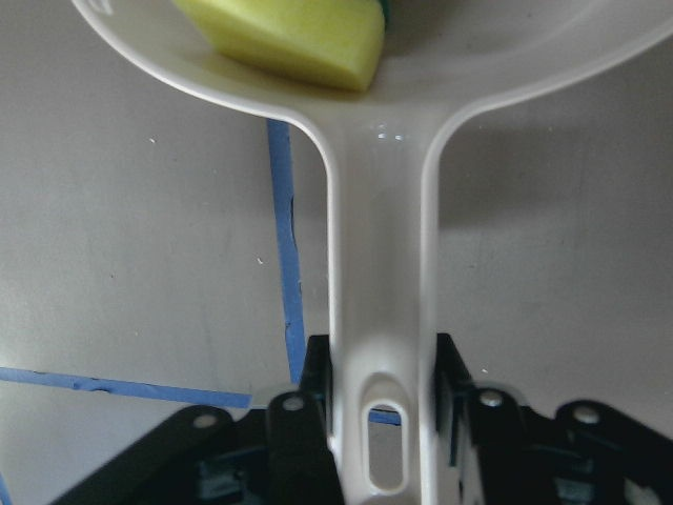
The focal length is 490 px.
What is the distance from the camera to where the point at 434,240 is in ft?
0.49

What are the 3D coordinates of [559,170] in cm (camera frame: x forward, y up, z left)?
(20.4, 3.3, -8.9)

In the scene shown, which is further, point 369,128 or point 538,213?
point 538,213

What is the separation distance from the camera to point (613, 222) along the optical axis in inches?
8.16

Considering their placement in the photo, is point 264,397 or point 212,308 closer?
point 264,397

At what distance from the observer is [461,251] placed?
22.4 centimetres

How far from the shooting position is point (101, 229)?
25.6 cm

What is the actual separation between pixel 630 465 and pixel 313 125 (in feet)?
0.38

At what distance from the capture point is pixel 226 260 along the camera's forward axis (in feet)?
0.81

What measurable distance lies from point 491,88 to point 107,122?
178 mm

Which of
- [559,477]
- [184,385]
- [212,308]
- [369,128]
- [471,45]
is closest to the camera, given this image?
[559,477]

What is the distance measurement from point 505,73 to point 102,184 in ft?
0.64

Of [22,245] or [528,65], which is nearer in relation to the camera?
[528,65]

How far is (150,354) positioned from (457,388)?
21.1 cm

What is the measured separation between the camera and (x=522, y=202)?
211mm

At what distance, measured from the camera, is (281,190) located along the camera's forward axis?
0.23 meters

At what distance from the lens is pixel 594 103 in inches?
7.59

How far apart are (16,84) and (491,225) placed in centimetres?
23.4

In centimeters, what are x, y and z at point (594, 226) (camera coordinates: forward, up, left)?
(20.9, 1.0, -10.6)

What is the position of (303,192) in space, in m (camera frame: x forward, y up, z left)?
(0.228, 0.027, 0.019)

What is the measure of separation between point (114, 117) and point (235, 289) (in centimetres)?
10.1

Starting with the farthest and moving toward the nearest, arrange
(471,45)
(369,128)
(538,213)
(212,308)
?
(212,308) > (538,213) > (471,45) > (369,128)

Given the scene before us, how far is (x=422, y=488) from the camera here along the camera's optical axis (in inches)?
5.97
